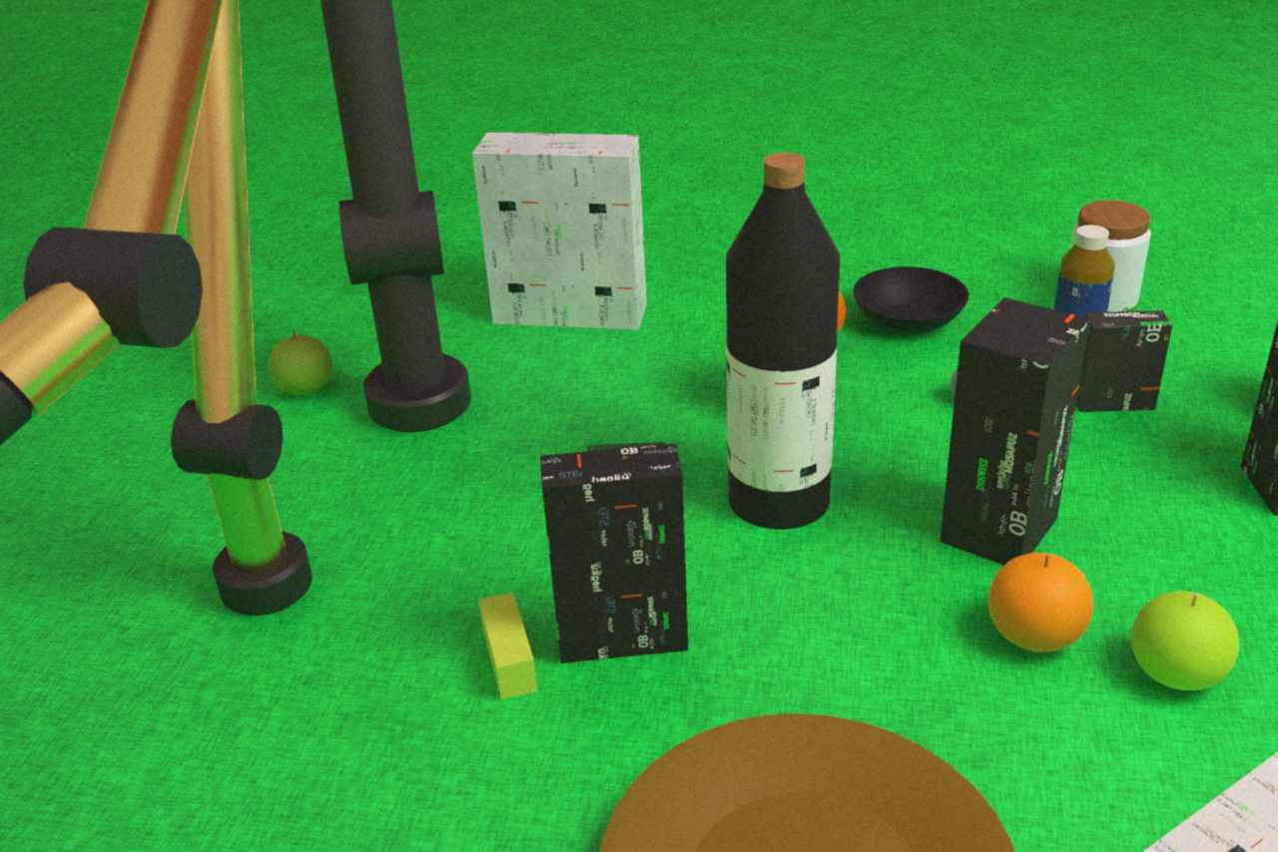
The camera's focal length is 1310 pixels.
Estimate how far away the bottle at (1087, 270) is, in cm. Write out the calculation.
Actual size: about 5.1 cm
Endpoints: (1061, 266), (1113, 275)
Apparent size = sqrt((1113 - 1061)^2 + (275 - 266)^2) = 53 px
Distance from the camera = focal length * actual size / apparent size = 1310 * 5.1 / 53 = 126.1 cm
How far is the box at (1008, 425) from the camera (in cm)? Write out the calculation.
Actual size: about 20.8 cm
Endpoints: (987, 559), (1029, 303)
Apparent size = sqrt((1029 - 987)^2 + (559 - 303)^2) = 259 px
Distance from the camera = focal length * actual size / apparent size = 1310 * 20.8 / 259 = 105.2 cm
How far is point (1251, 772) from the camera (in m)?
0.864
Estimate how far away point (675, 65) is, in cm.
212.3
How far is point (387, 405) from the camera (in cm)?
123.7
